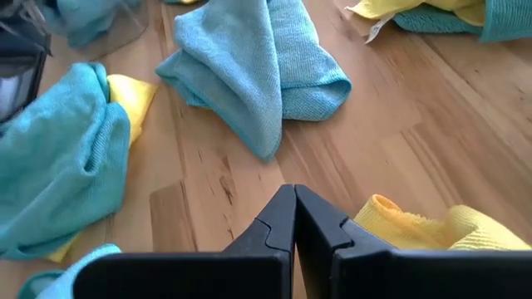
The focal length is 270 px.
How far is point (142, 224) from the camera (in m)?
0.255
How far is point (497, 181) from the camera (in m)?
0.188
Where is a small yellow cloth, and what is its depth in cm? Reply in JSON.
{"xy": [468, 231], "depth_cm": 14.2}
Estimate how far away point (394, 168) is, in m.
0.213
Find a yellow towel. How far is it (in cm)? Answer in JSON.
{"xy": [131, 91], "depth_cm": 32.1}
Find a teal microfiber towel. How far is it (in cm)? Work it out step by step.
Pixel: (252, 70)
Edges: (198, 106), (313, 24)
Size in pixels = sqrt((313 - 198)**2 + (106 - 24)**2) = 141 px
Physical size ~ 13.7 cm
Distance from the camera = focal length * physical size / size in pixels = 270 * 13.7 / 141 = 26.2 cm
